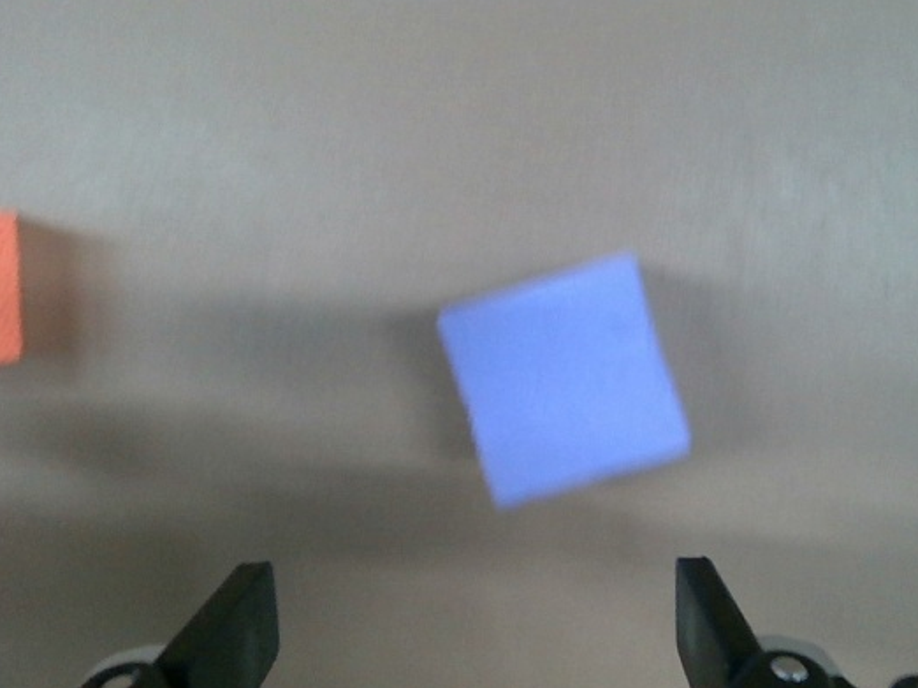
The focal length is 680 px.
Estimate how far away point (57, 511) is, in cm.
26.5
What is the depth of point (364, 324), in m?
0.251
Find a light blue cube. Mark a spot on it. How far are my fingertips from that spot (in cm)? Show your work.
Where the fingertips would meet: pixel (478, 569), depth ≈ 16.4 cm
Light blue cube: pixel (563, 379), depth ≈ 18.5 cm
Forward = object depth - fingertip depth = 18.5 - 16.4 = 2.1 cm
Right of the fingertips ≈ 2.2 cm
Down from the fingertips ≈ -4.4 cm
Distance = √(forward² + right² + down²) = √(2.1² + 2.2² + (-4.4)²) = 5.3 cm
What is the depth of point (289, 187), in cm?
25.2
